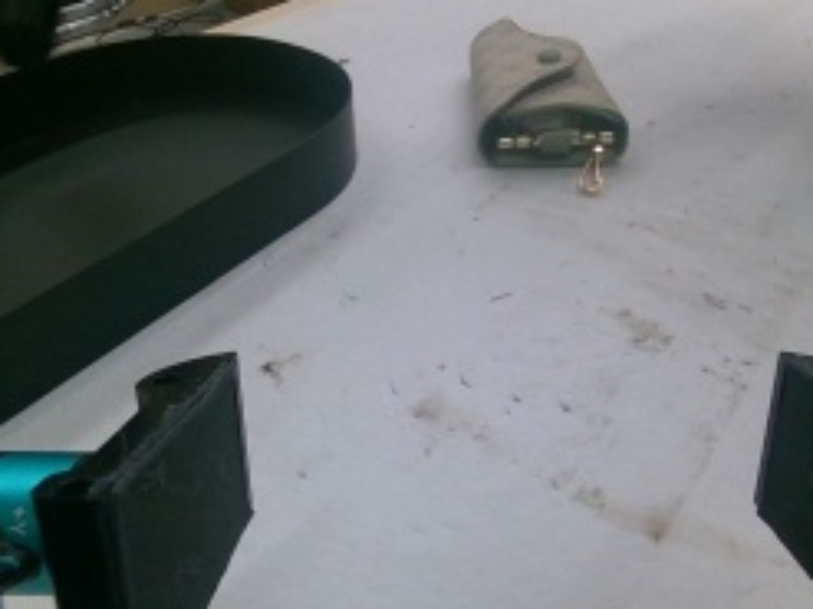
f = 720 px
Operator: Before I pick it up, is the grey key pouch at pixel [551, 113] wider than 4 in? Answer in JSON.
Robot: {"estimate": false}
